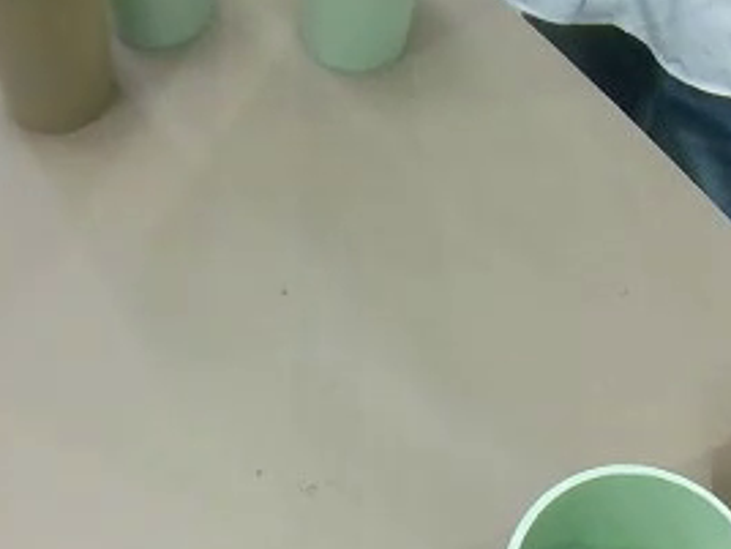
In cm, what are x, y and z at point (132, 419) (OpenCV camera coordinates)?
(-11.6, 7.2, 47.5)

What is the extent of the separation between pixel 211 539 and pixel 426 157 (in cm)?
26.3

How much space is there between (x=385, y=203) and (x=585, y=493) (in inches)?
11.15

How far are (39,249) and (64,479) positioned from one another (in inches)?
5.50

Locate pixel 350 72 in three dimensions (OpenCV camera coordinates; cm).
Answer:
(-0.8, -12.9, 61.8)

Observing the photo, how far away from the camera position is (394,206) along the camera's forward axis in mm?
562

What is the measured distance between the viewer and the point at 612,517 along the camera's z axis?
32.4 centimetres

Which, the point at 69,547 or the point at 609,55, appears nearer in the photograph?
the point at 69,547

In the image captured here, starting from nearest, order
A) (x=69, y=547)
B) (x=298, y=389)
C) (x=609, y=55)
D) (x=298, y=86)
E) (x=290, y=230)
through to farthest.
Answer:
1. (x=69, y=547)
2. (x=298, y=389)
3. (x=290, y=230)
4. (x=298, y=86)
5. (x=609, y=55)

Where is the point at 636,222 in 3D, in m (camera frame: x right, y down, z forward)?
(0.162, -0.032, 0.570)

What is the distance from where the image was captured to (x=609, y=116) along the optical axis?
0.616 meters

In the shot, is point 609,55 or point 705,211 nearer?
point 705,211

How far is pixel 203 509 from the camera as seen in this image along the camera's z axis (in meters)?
0.452

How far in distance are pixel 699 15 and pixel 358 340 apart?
1.347ft

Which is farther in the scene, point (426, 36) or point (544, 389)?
point (426, 36)

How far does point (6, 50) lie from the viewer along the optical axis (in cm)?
51.3

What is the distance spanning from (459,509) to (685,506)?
0.173 metres

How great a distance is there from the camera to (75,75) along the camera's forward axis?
1.780 feet

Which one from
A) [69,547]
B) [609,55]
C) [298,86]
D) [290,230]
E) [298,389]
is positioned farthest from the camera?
[609,55]

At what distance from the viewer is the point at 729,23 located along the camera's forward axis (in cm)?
70.6

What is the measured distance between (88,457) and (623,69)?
62.7cm

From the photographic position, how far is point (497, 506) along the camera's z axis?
0.465 meters

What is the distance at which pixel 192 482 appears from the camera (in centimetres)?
46.0
